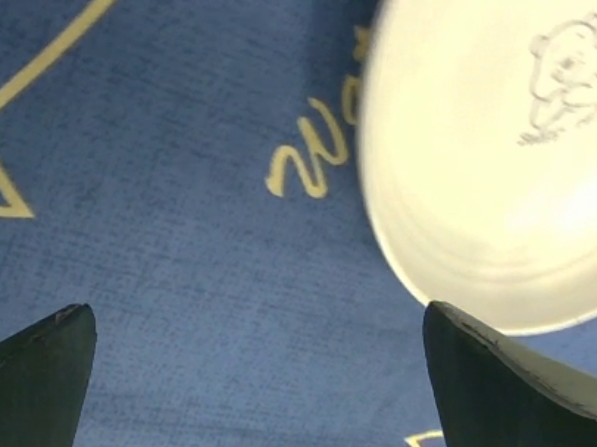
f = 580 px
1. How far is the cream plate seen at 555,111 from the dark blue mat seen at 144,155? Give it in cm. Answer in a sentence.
From the cream plate seen at 555,111 to the dark blue mat seen at 144,155 it is 15.6cm.
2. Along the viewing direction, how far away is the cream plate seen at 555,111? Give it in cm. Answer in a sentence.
By my estimate, the cream plate seen at 555,111 is 22.8cm from the camera.
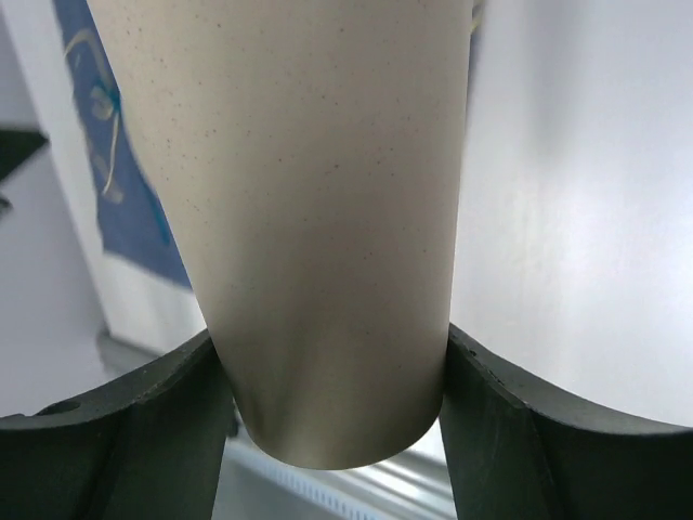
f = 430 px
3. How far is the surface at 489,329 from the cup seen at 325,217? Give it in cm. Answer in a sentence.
From the surface at 489,329 to the cup seen at 325,217 it is 30.0cm.
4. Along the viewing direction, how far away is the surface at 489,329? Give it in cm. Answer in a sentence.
By my estimate, the surface at 489,329 is 34.5cm from the camera.
